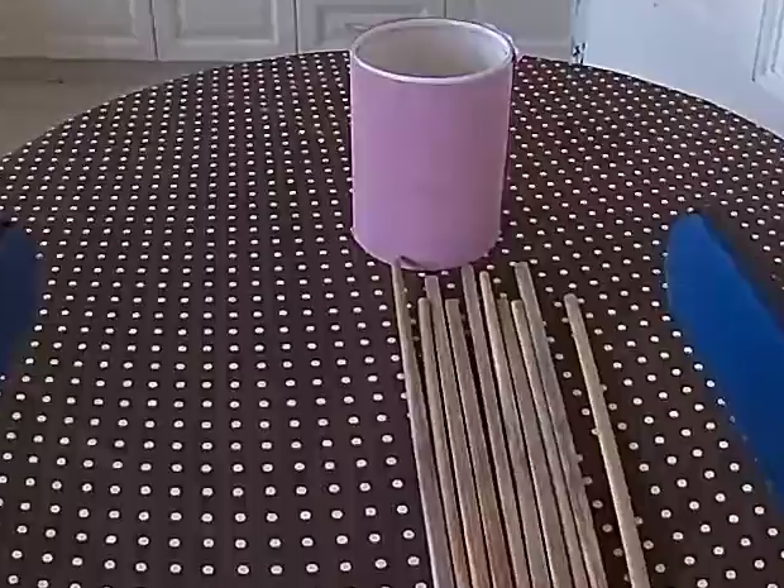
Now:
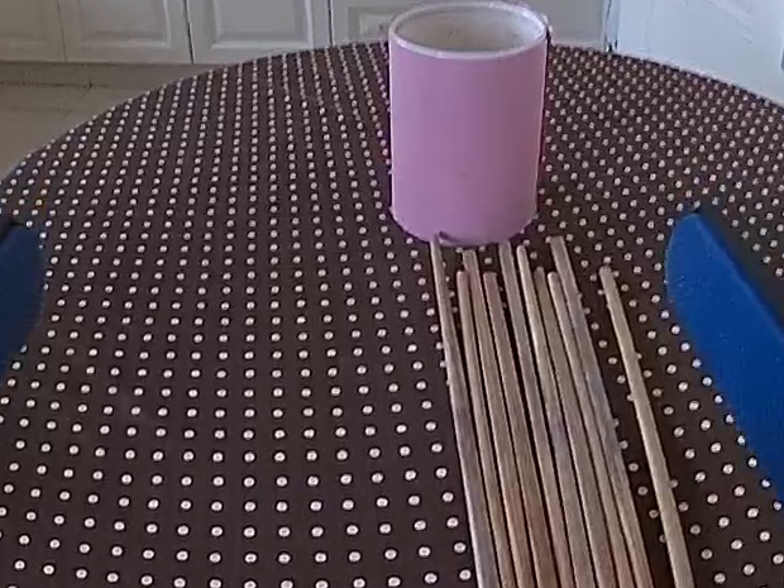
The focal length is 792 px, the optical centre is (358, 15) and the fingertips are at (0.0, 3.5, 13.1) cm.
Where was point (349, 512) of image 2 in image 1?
[309, 546]
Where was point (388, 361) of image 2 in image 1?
[348, 388]
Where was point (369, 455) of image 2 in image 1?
[329, 487]
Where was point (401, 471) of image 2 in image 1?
[361, 502]
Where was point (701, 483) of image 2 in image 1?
[666, 520]
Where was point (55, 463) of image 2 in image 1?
[13, 491]
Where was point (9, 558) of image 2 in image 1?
out of view
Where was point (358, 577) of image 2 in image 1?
out of view
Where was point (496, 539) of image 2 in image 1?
[457, 580]
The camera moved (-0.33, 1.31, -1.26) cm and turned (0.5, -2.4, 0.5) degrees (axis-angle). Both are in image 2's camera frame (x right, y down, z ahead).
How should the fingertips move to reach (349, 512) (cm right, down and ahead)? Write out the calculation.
Same point in image 1: (309, 546)
Lens distortion: too large to triangulate
Depth by eye: about 26.5 cm
Right of the camera: about -0.4 cm
Down from the camera: about 19.5 cm
Offset = (right, down, depth) - fingertips = (-0.4, 19.5, 26.5) - (0.0, 3.5, 13.1) = (-0.4, 16.0, 13.4) cm
Between the fingers? no
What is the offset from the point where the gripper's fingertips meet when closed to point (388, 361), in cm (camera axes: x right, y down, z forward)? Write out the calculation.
Same point in image 1: (348, 388)
Lens distortion: too large to triangulate
Depth by eye: about 35.2 cm
Right of the camera: about 1.4 cm
Down from the camera: about 16.5 cm
Offset = (right, down, depth) - fingertips = (1.4, 16.5, 35.2) - (0.0, 3.5, 13.1) = (1.4, 13.0, 22.1) cm
Between the fingers? no
